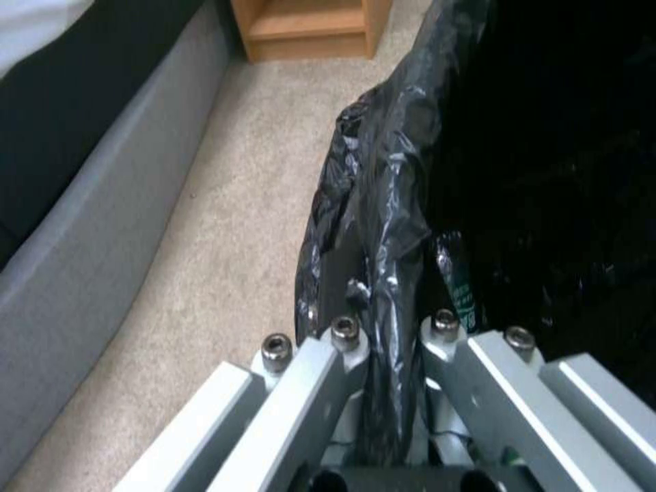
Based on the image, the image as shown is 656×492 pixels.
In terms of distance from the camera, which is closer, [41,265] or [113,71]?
[41,265]

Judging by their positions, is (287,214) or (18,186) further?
(287,214)

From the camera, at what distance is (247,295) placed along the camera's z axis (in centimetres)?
58.5

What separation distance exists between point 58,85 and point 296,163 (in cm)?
42.0

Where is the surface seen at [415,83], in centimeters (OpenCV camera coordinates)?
(3.1, -4.4, 11.8)

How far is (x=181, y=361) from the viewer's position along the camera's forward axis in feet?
1.799

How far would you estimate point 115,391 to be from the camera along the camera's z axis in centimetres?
54.8

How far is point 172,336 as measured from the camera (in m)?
0.579

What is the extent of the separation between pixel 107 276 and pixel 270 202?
311 millimetres

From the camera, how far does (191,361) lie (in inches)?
21.40

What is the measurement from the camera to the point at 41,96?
1.627 ft

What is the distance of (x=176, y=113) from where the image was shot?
2.489 ft

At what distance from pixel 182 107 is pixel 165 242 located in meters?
0.253

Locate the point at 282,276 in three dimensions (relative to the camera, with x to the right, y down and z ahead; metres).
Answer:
(-0.079, 0.036, 0.587)

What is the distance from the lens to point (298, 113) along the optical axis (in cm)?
82.5

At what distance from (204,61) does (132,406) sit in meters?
0.655
